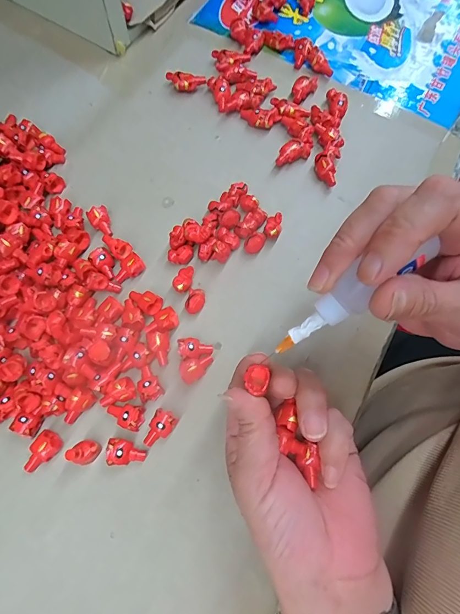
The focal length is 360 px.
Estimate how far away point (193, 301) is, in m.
0.276
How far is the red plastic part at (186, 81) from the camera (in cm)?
35.5
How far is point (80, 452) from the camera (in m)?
0.230
